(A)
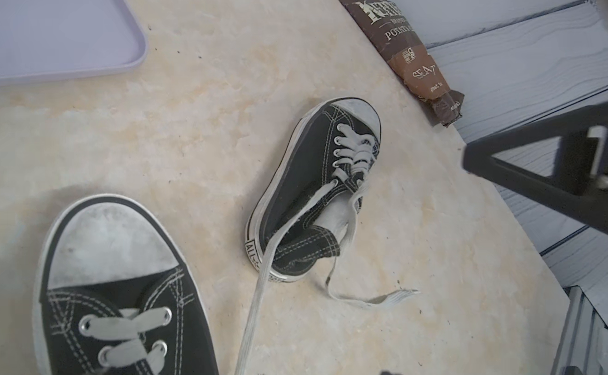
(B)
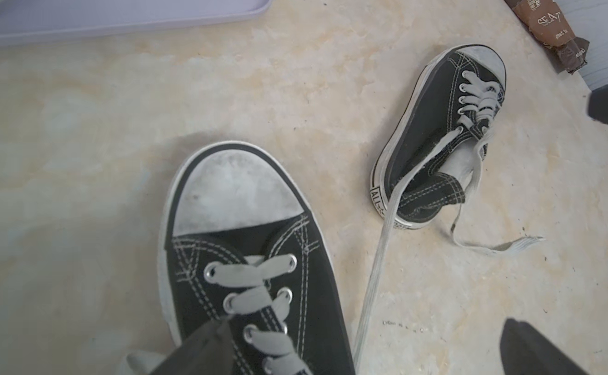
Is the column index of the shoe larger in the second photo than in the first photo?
yes

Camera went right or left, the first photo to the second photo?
left

